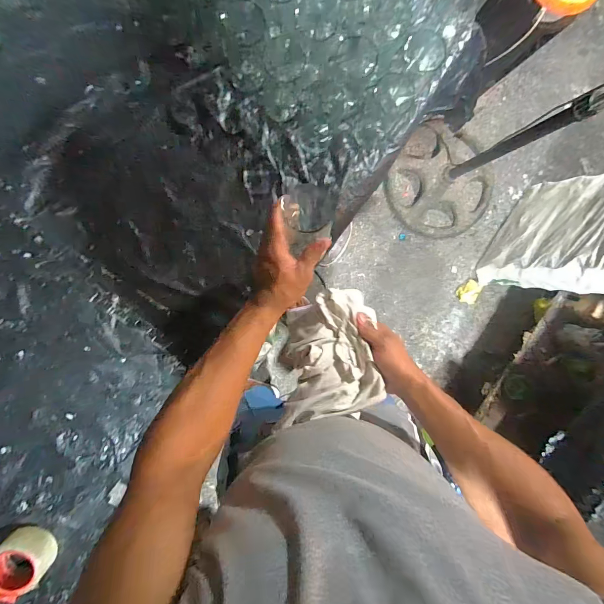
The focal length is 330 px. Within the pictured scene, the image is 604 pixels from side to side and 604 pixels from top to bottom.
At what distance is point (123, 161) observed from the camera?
2.049 feet

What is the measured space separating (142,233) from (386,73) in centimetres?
56.9

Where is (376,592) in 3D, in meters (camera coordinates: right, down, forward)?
(0.046, 0.182, 0.207)

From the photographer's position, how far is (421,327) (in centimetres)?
150.1

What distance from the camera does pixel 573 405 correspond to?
117.1 centimetres

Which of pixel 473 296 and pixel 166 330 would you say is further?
pixel 473 296

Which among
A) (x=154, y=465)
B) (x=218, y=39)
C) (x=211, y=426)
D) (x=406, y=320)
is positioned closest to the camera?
(x=154, y=465)

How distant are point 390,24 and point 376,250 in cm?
89.3

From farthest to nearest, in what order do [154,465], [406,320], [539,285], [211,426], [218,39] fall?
[406,320], [539,285], [218,39], [211,426], [154,465]

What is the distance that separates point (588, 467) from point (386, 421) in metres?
0.662

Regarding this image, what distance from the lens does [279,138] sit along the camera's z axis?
0.660 m

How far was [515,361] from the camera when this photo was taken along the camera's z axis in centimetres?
120.3

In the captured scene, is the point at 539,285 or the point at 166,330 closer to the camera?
the point at 166,330

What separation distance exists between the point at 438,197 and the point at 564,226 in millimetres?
464

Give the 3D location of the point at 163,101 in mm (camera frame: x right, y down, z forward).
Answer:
(-265, -383, 631)

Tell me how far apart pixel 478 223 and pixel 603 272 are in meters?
0.586

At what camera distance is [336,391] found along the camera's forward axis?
1.657 ft

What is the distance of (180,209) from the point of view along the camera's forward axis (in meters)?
0.650

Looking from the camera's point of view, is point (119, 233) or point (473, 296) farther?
point (473, 296)

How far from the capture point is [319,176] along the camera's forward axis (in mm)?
672

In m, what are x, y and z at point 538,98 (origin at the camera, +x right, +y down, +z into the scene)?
(1.148, -0.988, 1.603)

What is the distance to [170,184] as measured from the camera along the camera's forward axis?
643 mm

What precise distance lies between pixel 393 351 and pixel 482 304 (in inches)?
49.96
